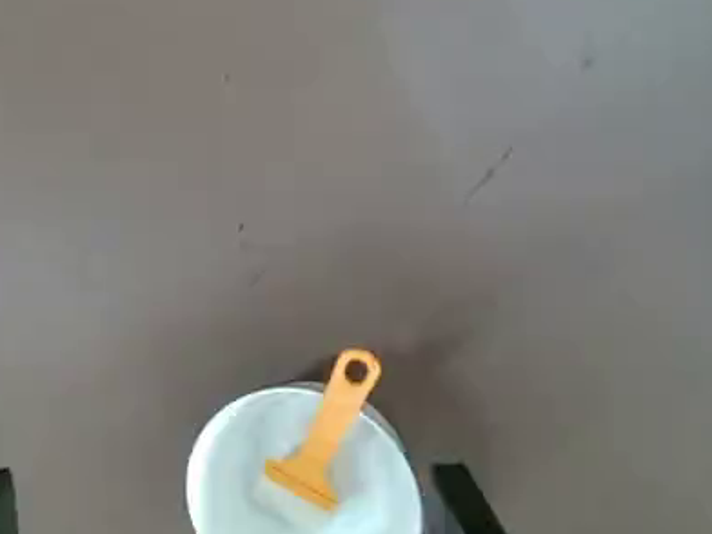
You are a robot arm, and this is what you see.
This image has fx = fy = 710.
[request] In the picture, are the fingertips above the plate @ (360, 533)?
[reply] Yes.
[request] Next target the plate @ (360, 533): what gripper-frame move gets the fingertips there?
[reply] Estimate: 5.6 centimetres right, 13.1 centimetres down and 19.6 centimetres forward.
